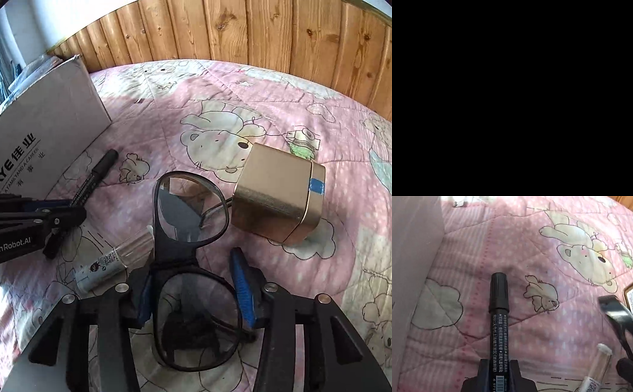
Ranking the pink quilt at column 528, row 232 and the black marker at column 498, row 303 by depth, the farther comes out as the pink quilt.
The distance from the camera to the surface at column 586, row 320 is fifteen centimetres.
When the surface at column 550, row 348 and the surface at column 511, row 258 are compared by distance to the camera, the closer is the surface at column 550, row 348.
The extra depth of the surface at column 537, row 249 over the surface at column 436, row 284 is four centimetres.
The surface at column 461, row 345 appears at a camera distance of twelve centimetres.
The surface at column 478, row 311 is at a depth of fourteen centimetres.
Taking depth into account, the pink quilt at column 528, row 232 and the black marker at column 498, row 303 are ten centimetres apart.
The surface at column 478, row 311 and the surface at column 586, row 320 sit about ten centimetres from each other.
